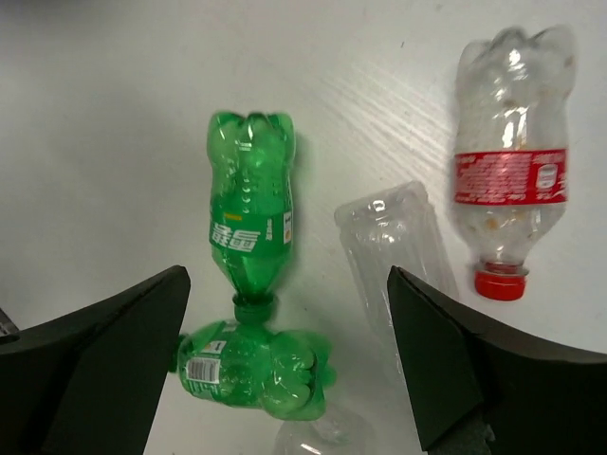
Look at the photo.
[request] gripper to the red-label bottle at <512, 161>: go left or go right? Format: JSON
[reply] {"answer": "right"}
[request] lateral offset of the green bottle at <248, 204> from the gripper fingers? (in m) Format: JSON Positive means right.
[reply] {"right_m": -0.031}
[request] How far forward must the end effector still travel before its fingertips draw even with the green bottle at <248, 204>? (in m) Format: JSON
[reply] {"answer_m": 0.090}
[request] Looking down the gripper's axis, how far ahead of the tips is the red-label bottle at <512, 161>? (in m) Format: JSON
[reply] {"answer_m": 0.079}
